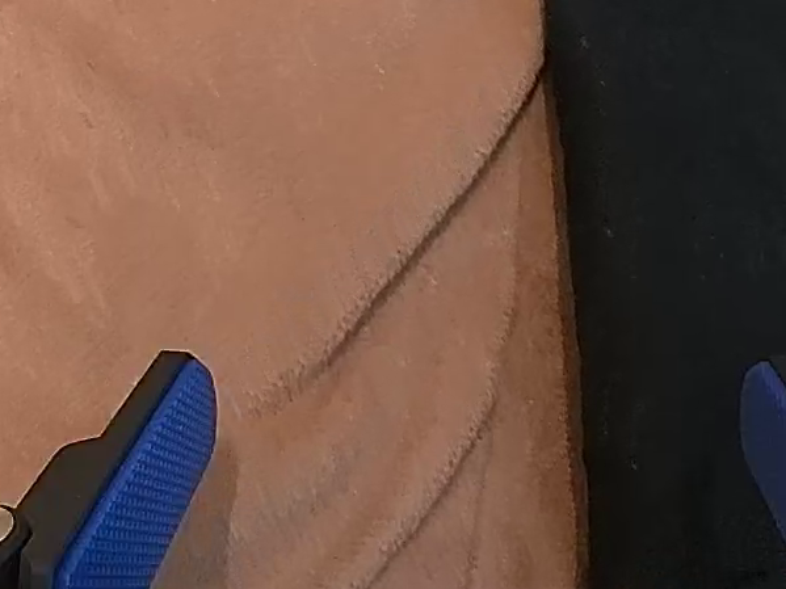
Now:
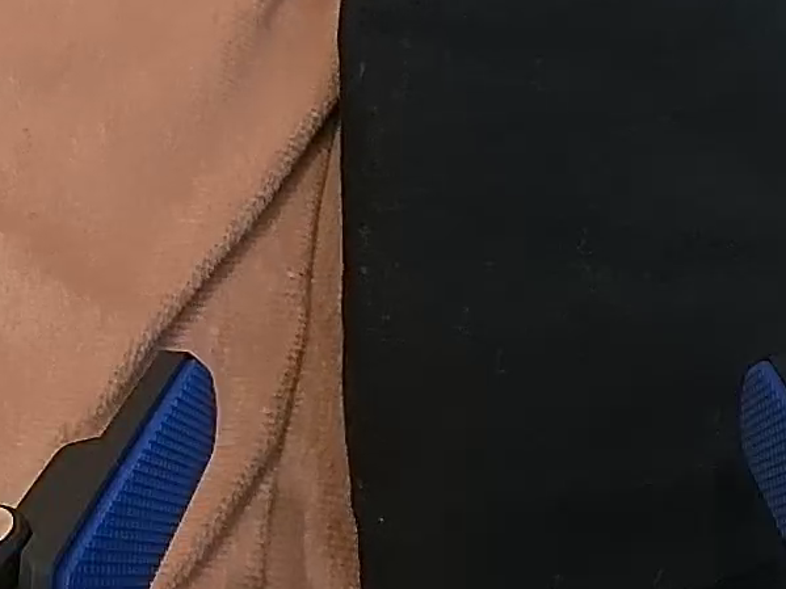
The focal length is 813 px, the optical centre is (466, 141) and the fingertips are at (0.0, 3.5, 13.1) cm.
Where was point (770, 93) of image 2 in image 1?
out of view
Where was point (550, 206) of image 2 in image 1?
[736, 185]
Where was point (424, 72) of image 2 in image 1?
[629, 43]
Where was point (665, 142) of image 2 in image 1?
out of view
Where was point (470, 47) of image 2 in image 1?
[664, 32]
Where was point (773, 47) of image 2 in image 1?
out of view
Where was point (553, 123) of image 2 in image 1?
[733, 110]
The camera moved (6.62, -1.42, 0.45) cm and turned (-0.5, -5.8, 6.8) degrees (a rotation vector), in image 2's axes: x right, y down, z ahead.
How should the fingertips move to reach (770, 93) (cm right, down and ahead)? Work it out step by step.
Match in image 1: out of view, so can't triangulate
Depth by eye ≈ 20.3 cm
Right of the camera ≈ 8.0 cm
Down from the camera ≈ -1.3 cm
Offset = (right, down, depth) - fingertips = (8.0, -1.3, 20.3) - (0.0, 3.5, 13.1) = (8.0, -4.8, 7.2) cm
Between the fingers? no
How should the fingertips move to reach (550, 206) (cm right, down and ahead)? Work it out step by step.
Match in image 1: (736, 185)
Lens distortion: small
Corrected for the turn = (736, 185) rotated by (0.5, 5.8, -6.8) degrees = (834, 141)
Shift in x = 834 - 550 = 284 px
Pixels from centre = 834 - 466 = 368 px
Depth = (focal length × move right - pixels from centre × move ahead) / shift = (813 × 6.62 - 368 × 0.45) / 284 = (5382.06 - 165.6) / 284 = 5216.46 / 284 = 18.4 cm
Right of the camera = (x - centre x) × depth / focal length = (550 - 466) × 18.4 / 813 = 1.9 cm
Down from the camera = (y - centre y) × depth / focal length = (206 - 141) × 18.4 / 813 = 1.5 cm
Offset = (right, down, depth) - fingertips = (1.9, 1.5, 18.4) - (0.0, 3.5, 13.1) = (1.9, -2.0, 5.3) cm
Between the fingers? no
